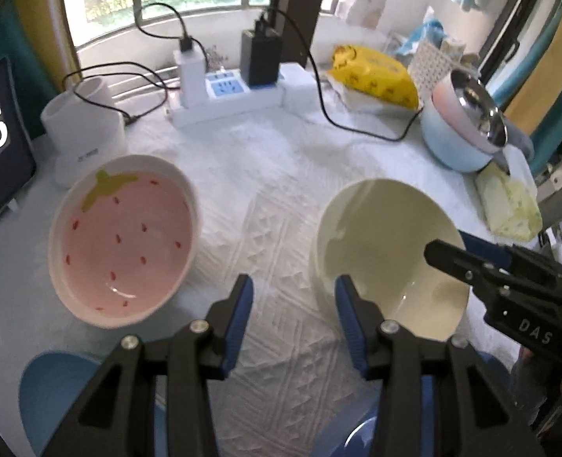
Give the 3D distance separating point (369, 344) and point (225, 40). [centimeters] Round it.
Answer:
72 cm
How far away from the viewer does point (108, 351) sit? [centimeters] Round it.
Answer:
13 cm
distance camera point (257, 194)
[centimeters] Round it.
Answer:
21 cm
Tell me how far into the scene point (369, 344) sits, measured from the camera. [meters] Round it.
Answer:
0.07 m
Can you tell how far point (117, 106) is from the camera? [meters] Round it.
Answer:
0.23 m
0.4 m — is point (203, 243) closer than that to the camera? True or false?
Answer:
true
